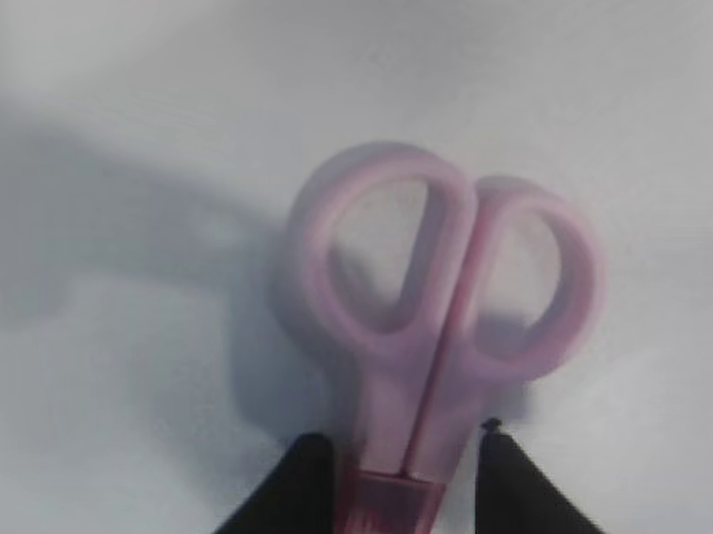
From the end effector fingertips to the pink scissors at pixel [430, 342] it is 3 cm.
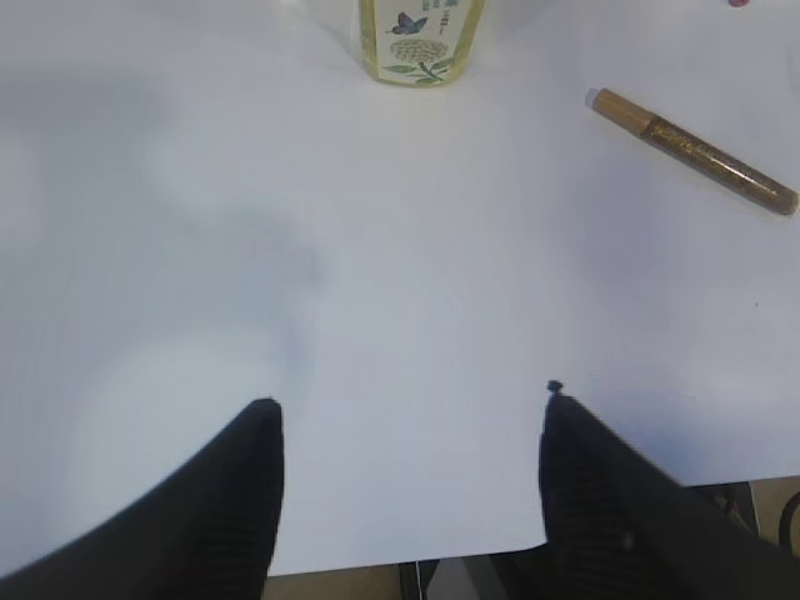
From the end effector fingertips to the gold glue pen at pixel [694, 150] it is 30 cm.
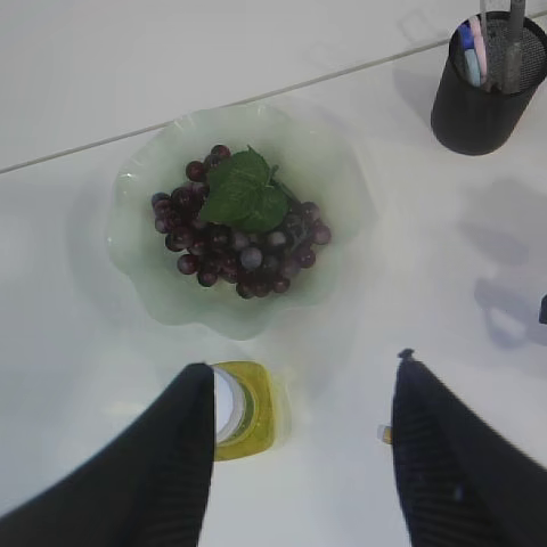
From the end effector fingertips to the bottle at pixel [239, 408] it is 19 cm.
